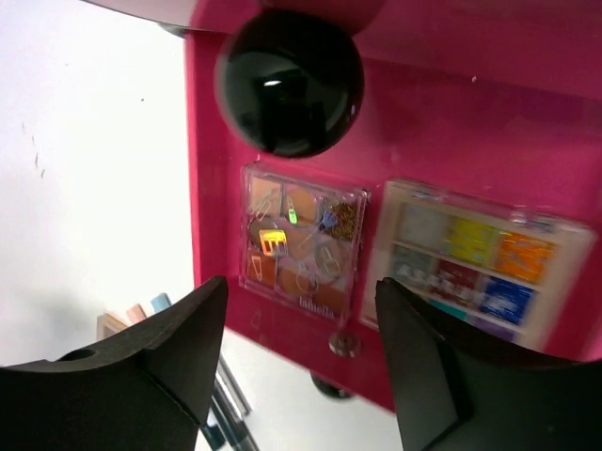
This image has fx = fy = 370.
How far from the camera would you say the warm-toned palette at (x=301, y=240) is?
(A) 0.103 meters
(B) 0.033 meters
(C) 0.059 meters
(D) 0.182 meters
(D)
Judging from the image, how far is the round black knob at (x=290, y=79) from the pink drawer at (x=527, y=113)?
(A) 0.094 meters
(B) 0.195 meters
(A)
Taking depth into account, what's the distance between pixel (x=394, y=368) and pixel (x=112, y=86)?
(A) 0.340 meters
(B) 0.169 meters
(A)
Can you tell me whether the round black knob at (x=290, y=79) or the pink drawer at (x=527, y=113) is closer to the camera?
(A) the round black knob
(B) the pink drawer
(A)
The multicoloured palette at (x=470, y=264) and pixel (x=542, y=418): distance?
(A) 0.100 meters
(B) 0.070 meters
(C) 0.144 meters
(A)
